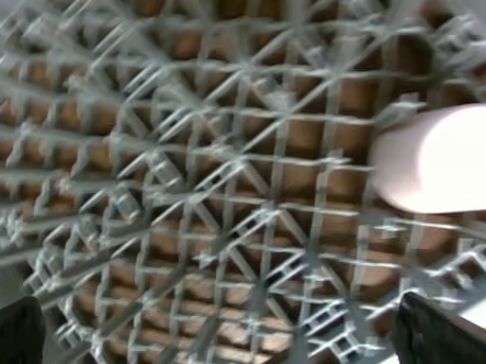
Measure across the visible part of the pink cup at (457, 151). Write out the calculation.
Real size ≈ 5.7 cm
Edge pixels: (454, 106), (463, 210)
Size in pixels = sqrt((463 - 454)^2 + (210 - 106)^2) = 104 px
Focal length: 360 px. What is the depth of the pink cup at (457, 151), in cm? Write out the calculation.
Depth = focal length * real size / size in pixels = 360 * 5.7 / 104 = 19.7 cm
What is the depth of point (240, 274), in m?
0.321
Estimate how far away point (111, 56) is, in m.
0.334
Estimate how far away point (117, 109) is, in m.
0.336
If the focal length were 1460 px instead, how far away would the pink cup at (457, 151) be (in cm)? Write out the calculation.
Depth = focal length * real size / size in pixels = 1460 * 5.7 / 104 = 80.0 cm
